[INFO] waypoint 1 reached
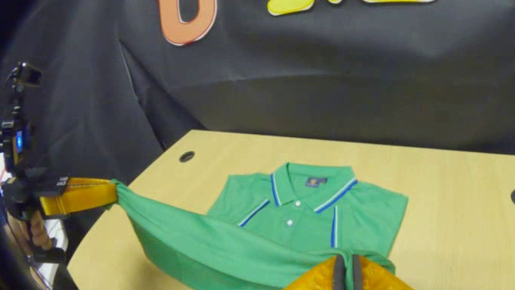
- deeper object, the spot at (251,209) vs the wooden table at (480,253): The spot at (251,209).
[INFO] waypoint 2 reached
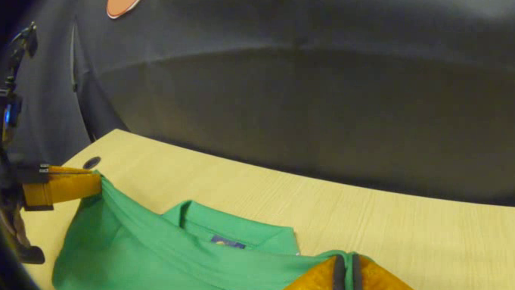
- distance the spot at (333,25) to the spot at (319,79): 0.067 meters.
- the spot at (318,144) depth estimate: 0.290 meters.
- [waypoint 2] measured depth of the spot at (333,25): 0.199 meters.
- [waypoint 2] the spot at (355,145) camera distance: 0.260 meters.
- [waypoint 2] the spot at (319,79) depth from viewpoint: 0.241 meters.
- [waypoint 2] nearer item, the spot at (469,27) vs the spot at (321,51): The spot at (469,27).
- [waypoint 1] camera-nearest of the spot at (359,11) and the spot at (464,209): The spot at (464,209).
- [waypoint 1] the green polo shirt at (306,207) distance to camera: 0.418 meters.
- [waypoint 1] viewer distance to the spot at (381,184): 0.404 meters.
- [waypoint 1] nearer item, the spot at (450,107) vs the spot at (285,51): The spot at (450,107).
